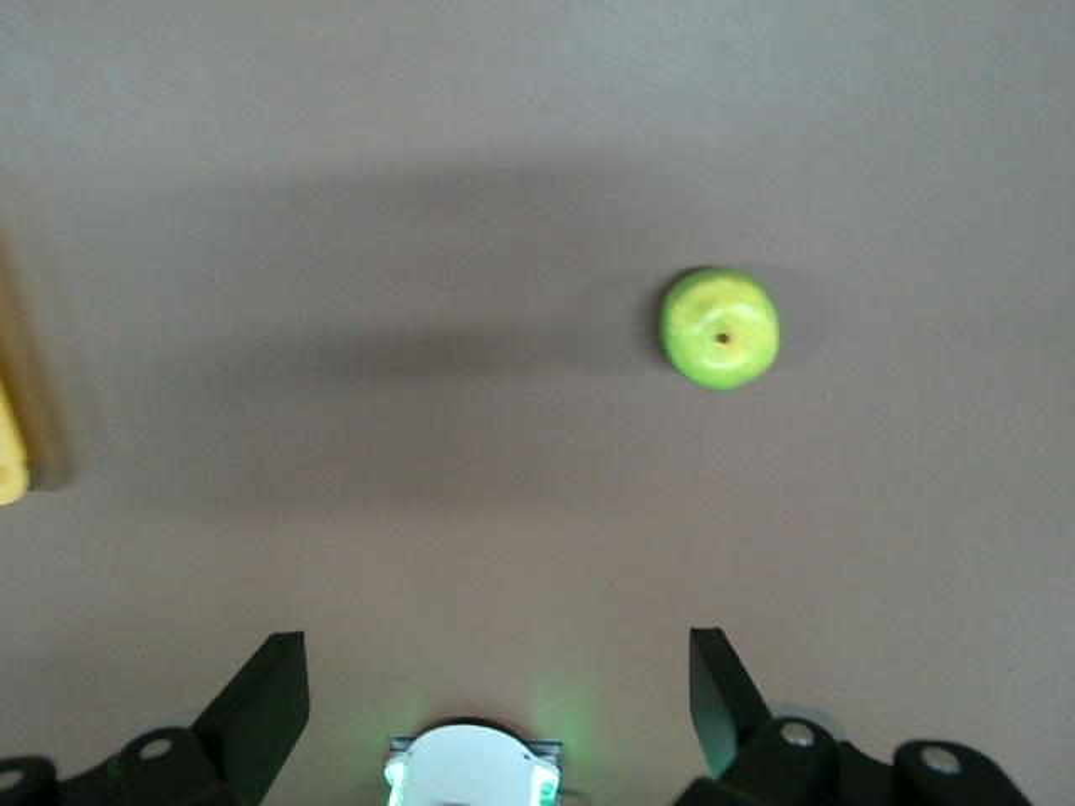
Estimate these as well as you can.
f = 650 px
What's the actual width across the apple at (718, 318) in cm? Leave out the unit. 7.7
